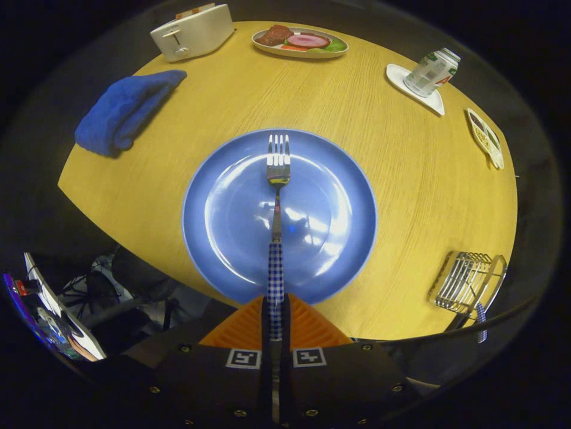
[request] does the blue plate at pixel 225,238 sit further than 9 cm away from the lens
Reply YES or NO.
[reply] YES
